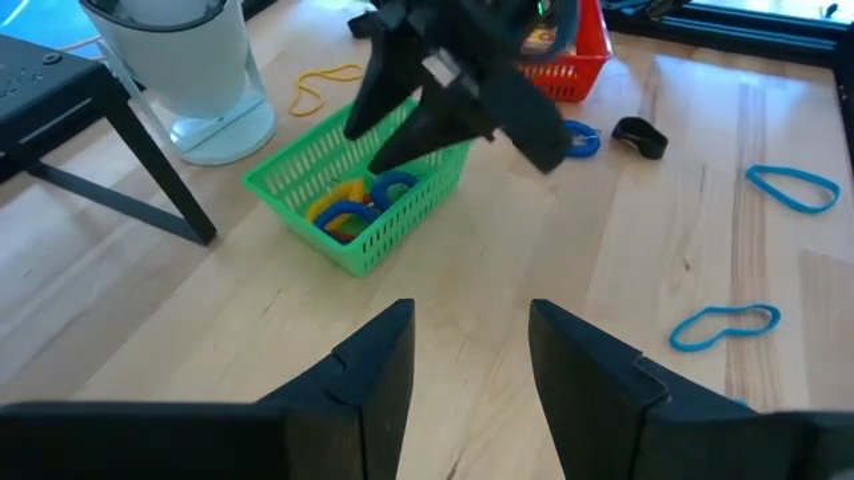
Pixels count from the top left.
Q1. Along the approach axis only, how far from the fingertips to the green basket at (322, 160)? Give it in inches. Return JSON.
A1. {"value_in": 10.6}

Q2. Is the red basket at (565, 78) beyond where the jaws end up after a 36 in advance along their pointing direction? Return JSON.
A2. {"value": false}

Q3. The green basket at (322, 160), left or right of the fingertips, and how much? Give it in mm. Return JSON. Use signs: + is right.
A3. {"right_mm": -103}

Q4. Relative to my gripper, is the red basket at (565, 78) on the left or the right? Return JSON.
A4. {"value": "right"}

